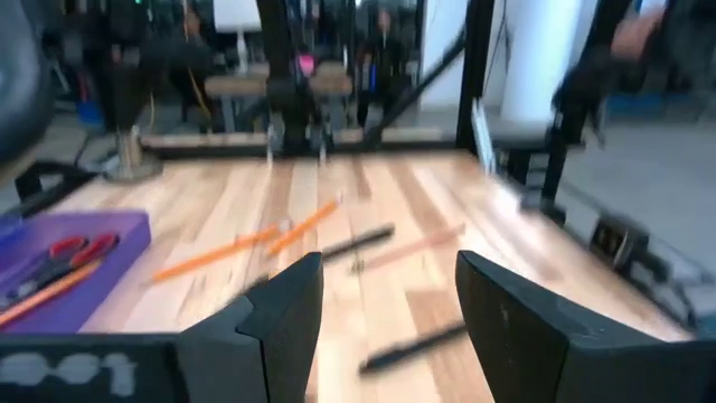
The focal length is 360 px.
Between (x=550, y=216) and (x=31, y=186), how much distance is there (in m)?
0.831

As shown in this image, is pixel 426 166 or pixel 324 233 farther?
pixel 426 166

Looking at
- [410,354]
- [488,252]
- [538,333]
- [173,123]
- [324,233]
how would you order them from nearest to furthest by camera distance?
[538,333] < [410,354] < [488,252] < [324,233] < [173,123]

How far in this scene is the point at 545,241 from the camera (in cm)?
46.4

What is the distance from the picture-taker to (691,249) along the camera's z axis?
2.086 m

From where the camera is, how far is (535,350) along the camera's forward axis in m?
0.068

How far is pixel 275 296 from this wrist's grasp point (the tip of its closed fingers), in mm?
44

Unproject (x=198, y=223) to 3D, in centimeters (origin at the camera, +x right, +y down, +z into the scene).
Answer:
(-22.5, 2.5, 50.2)

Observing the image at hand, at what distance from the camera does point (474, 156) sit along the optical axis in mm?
778

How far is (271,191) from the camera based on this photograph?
60.2 cm

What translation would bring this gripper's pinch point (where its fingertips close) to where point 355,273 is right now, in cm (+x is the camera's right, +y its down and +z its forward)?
(-1.6, 5.6, 29.0)

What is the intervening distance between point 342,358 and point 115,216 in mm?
335

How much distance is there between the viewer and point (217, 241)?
45.9cm

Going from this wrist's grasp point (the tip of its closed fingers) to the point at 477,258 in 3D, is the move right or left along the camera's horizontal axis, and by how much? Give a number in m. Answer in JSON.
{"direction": "right", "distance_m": 0.022}

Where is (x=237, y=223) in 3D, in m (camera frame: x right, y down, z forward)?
(-0.170, 0.025, 0.503)

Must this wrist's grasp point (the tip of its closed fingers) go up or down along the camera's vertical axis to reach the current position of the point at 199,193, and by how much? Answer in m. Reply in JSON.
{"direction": "up", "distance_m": 0.039}

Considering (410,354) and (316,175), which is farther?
(316,175)

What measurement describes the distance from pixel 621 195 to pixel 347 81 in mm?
2288

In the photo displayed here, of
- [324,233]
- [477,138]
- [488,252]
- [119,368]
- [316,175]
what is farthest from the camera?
[477,138]

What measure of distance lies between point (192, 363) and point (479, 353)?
74 mm

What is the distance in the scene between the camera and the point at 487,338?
86mm

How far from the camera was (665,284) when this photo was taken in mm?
354

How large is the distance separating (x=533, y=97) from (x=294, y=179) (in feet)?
13.031

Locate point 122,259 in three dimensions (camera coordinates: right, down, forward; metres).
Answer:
(-0.253, 0.057, 0.382)

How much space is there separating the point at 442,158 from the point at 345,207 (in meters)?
0.305

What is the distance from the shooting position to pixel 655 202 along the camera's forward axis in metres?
2.661

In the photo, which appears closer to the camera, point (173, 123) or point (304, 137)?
point (304, 137)
